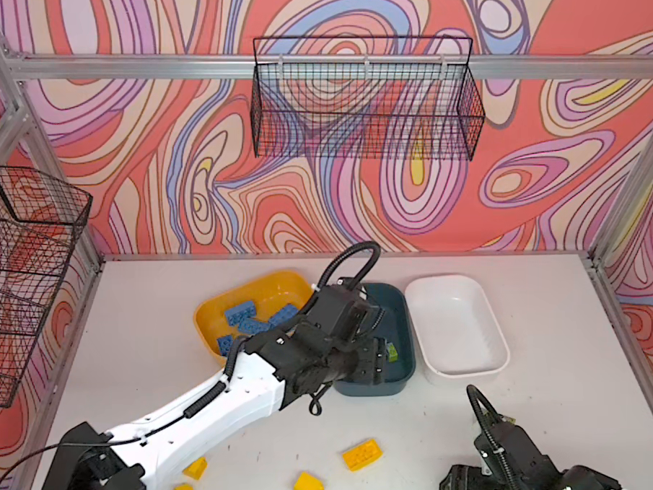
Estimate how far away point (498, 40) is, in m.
0.93
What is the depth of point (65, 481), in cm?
45.3
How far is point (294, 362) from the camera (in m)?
0.58
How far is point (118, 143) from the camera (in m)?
1.06
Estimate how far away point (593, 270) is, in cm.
126.4
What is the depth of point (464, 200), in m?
1.19
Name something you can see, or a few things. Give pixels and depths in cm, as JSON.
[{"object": "orange yellow lego", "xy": [356, 457], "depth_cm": 91.6}]
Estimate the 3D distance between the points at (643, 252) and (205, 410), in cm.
103.5
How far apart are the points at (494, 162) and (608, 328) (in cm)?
43.4
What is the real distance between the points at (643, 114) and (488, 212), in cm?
34.3
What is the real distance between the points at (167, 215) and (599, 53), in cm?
91.9
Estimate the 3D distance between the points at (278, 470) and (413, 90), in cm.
74.3
